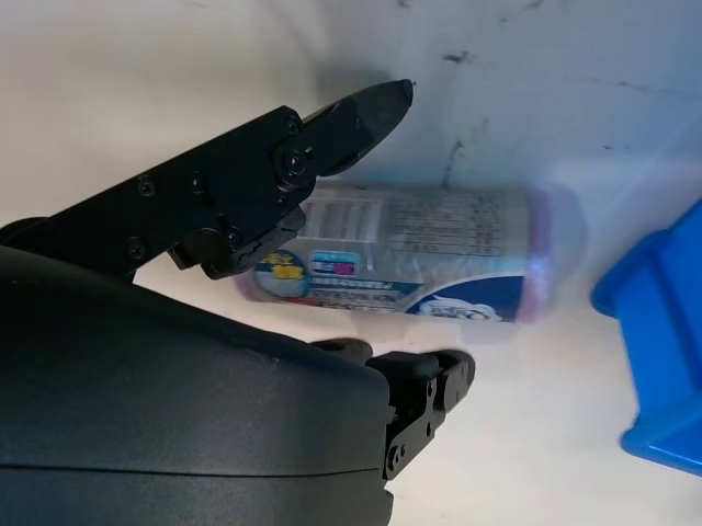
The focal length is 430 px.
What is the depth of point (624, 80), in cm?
13.3
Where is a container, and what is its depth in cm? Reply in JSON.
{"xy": [417, 258], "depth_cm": 14.5}
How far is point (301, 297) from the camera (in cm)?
16.1
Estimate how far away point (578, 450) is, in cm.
30.2
